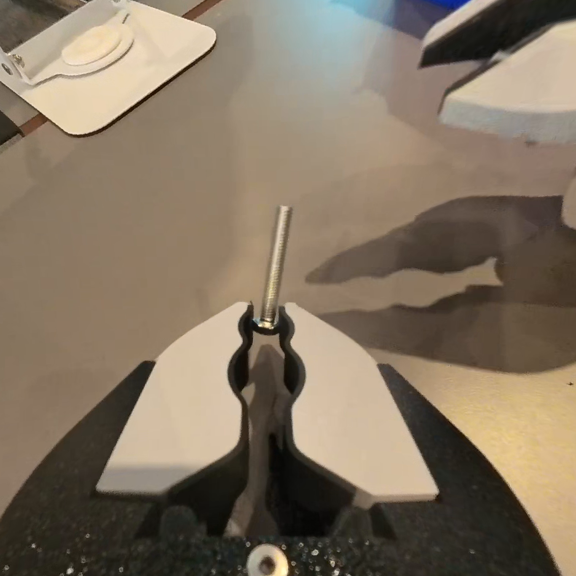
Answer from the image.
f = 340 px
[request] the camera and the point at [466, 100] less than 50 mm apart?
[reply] Nope
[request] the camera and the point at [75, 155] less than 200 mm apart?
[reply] Nope
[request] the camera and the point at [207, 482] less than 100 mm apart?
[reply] Yep
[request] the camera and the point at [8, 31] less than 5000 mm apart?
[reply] Yep
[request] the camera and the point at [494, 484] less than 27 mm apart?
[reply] Nope
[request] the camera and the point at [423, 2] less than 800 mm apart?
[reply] Yep
